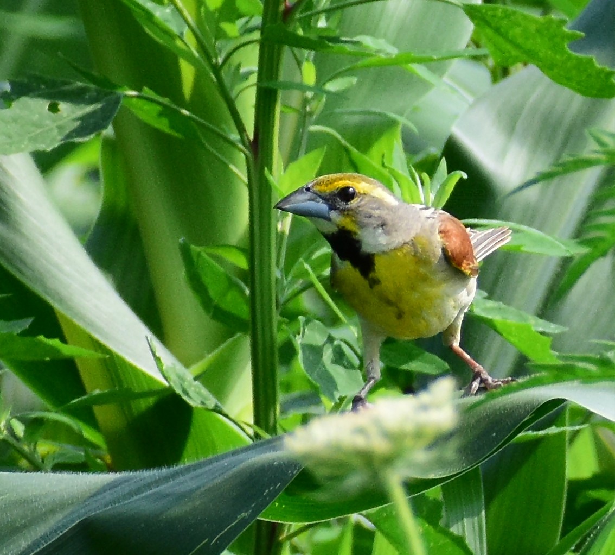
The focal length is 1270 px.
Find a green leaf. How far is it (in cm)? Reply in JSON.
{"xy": [417, 58], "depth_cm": 44.7}
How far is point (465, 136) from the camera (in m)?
0.629
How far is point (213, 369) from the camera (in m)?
0.583
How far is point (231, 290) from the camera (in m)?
0.511
